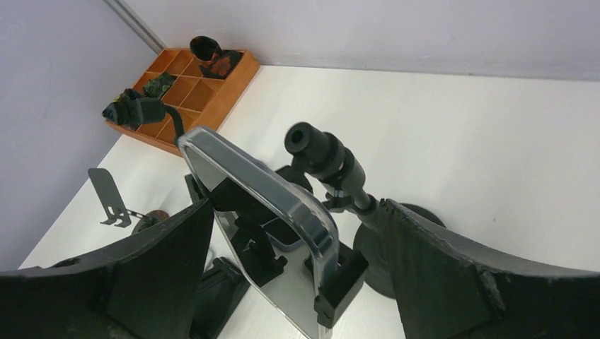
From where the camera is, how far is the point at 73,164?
775 mm

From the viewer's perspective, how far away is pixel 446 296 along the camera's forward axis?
8.2cm

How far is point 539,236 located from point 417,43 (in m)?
0.304

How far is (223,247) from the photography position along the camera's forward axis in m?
0.474

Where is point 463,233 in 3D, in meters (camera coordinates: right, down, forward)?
(0.185, 0.071, 0.341)

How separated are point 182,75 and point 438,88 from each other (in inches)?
22.08

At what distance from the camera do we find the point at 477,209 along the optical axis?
347 millimetres

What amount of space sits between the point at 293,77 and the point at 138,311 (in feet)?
1.902

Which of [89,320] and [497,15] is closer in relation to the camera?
[89,320]

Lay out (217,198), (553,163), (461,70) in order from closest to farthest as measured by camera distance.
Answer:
(217,198), (553,163), (461,70)

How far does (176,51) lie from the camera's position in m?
0.812

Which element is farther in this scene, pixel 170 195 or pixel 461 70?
pixel 170 195

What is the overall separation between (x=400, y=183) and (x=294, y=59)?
362 millimetres

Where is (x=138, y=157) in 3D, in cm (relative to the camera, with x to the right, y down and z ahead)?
(-37.2, -3.0, 70.7)

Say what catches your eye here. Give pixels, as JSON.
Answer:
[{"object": "phone", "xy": [262, 191]}]

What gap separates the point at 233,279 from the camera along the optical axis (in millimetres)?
414

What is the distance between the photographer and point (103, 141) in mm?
816

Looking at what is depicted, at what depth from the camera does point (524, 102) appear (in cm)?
38.7
